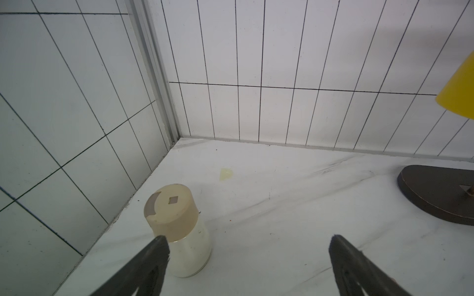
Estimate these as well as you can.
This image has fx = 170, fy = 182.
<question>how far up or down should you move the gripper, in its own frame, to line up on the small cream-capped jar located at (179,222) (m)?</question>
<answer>down 0.050</answer>
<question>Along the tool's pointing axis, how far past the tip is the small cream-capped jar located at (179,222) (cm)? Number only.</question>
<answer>5.6</answer>
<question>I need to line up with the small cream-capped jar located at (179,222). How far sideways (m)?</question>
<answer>left 0.065</answer>
